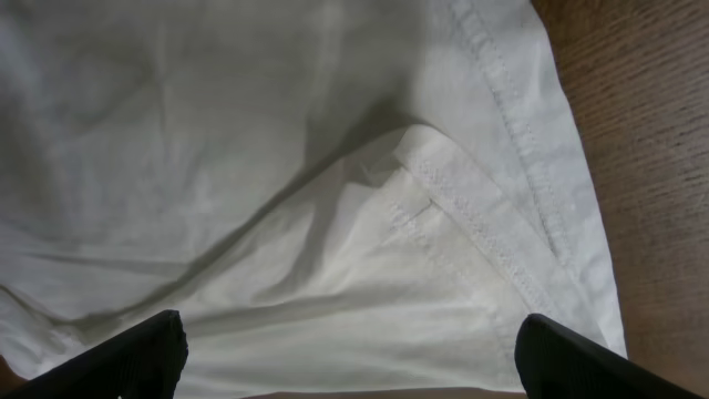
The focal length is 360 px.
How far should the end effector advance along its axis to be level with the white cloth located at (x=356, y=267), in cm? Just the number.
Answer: 8.6
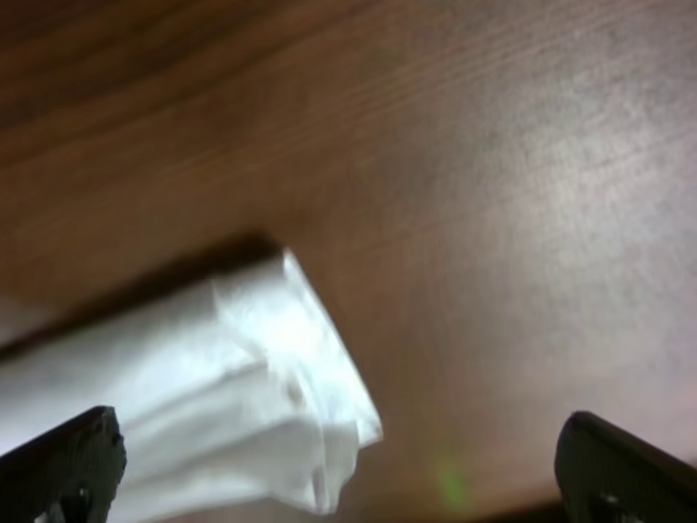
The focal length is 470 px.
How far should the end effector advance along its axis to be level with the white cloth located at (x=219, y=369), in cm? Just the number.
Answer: 9.2
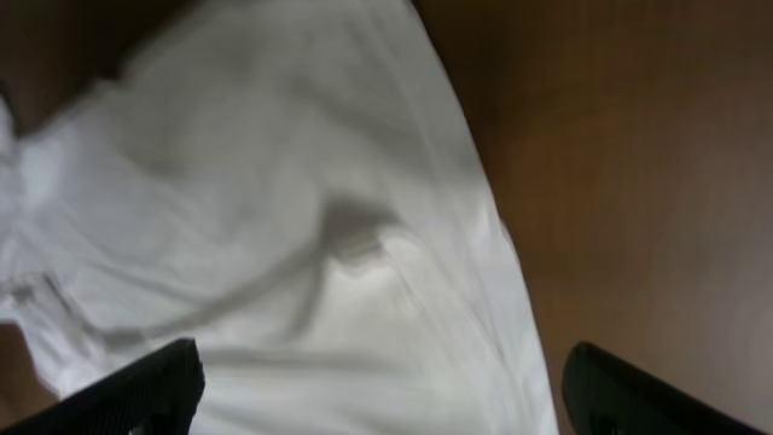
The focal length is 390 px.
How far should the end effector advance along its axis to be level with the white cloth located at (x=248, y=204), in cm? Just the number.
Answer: 15.0
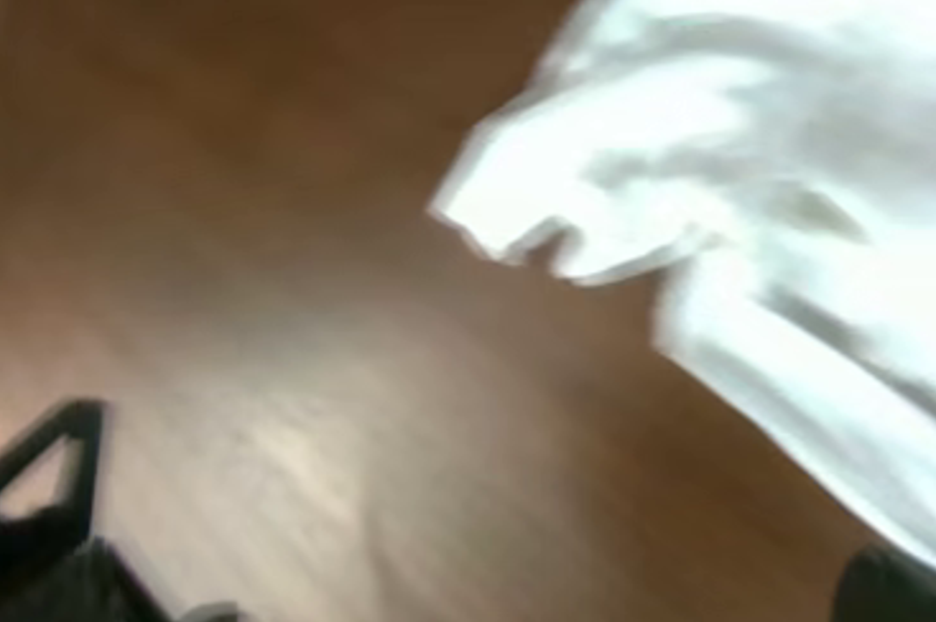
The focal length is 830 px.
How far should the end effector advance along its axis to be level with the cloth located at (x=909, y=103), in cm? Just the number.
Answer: 22.3
